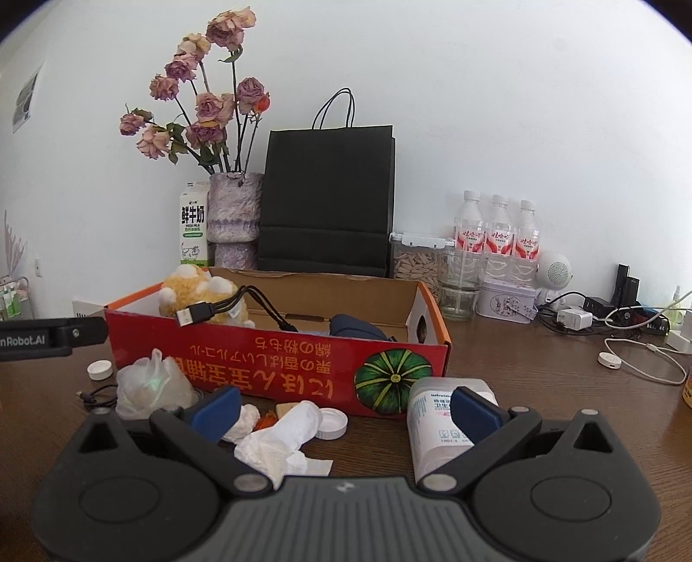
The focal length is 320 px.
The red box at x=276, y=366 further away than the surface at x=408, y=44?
nope
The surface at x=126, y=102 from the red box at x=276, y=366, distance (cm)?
approx. 107.4 centimetres
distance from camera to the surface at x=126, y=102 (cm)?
approx. 68.8 centimetres
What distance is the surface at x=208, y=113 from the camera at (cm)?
approx. 46.3 centimetres
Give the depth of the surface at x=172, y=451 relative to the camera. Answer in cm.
approx. 6.8 centimetres
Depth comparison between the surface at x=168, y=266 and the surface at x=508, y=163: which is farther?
the surface at x=168, y=266
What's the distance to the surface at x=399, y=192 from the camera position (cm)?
approx. 63.3 centimetres
